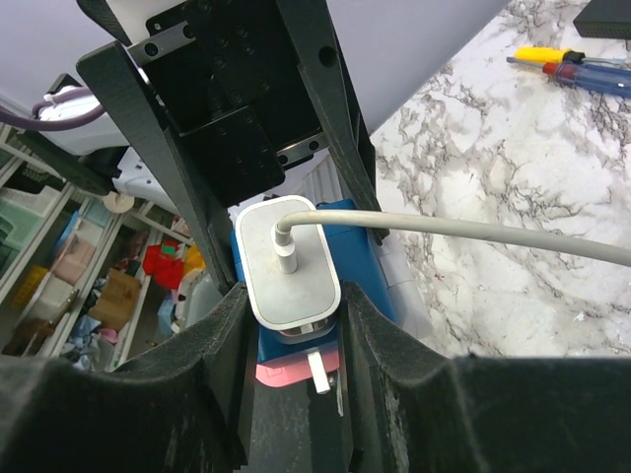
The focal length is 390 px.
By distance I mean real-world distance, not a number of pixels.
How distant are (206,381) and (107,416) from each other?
3.0 centimetres

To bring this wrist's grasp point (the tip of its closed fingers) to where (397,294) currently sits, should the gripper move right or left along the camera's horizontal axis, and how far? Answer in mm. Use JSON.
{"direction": "right", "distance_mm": 40}

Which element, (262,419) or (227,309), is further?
(262,419)

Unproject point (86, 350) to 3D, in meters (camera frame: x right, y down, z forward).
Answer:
(-1.188, 0.568, 1.956)

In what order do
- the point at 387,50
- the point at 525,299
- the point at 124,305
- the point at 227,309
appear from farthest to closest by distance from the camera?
the point at 124,305 > the point at 387,50 > the point at 525,299 > the point at 227,309

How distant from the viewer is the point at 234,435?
0.098 m

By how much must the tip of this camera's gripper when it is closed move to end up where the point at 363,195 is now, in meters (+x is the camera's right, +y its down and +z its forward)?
(0.024, -0.038, 0.011)

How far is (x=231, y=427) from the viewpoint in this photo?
9.5cm

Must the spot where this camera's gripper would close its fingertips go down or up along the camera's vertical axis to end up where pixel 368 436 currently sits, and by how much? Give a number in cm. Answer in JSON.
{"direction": "down", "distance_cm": 1.9}

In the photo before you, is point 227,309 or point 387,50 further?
point 387,50

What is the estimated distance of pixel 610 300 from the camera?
30.5 cm

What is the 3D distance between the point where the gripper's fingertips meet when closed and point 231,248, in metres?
0.049

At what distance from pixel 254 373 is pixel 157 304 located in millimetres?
2550

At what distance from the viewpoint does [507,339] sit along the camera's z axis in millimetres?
352

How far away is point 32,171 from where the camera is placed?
7.631ft

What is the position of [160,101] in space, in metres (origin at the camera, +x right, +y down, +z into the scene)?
(-0.074, -0.064, 0.178)

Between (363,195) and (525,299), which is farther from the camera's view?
(525,299)

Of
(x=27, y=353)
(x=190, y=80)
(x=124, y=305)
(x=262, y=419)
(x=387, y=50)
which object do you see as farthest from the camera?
(x=124, y=305)

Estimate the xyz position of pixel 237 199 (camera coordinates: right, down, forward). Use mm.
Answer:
(-45, -22, 215)

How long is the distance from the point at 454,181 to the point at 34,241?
237.8 cm

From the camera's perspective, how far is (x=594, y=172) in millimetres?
363

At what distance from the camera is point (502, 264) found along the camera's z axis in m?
0.392

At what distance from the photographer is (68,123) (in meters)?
0.384

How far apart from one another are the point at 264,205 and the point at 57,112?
0.389 m

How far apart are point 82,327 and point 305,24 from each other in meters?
2.285

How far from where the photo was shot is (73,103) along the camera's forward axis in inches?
15.31

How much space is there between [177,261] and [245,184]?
2.442m
